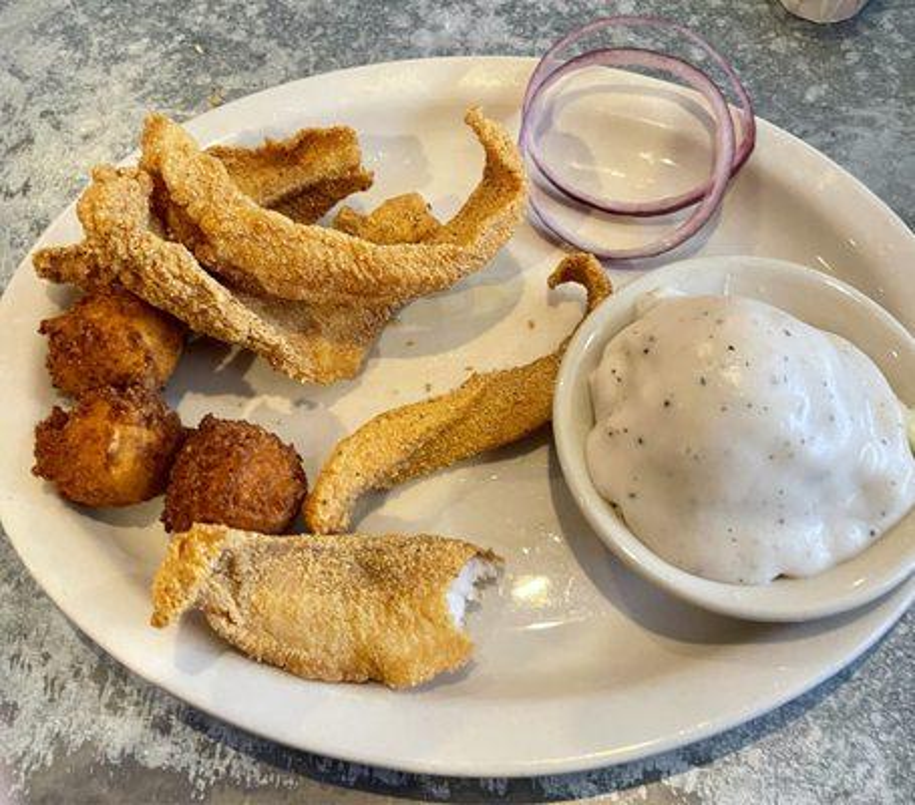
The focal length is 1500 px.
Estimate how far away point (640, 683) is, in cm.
39.3
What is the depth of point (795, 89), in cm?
54.1
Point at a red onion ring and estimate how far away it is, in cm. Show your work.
Pixel: (630, 206)
Edge pixels: (521, 111), (755, 127)
Apparent size = √((755 - 521)² + (127 - 111)²) = 235 px
Real size ≈ 7.5 cm
Depth = focal length · real size / apparent size = 1500 · 7.5 / 235 = 47.9 cm
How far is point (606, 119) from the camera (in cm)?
49.1
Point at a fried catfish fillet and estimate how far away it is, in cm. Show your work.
Pixel: (330, 250)
Edge pixels: (169, 198), (507, 238)
Apparent size = √((507 - 169)² + (238 - 198)²) = 340 px
Real size ≈ 9.7 cm
Depth = focal length · real size / apparent size = 1500 · 9.7 / 340 = 42.8 cm
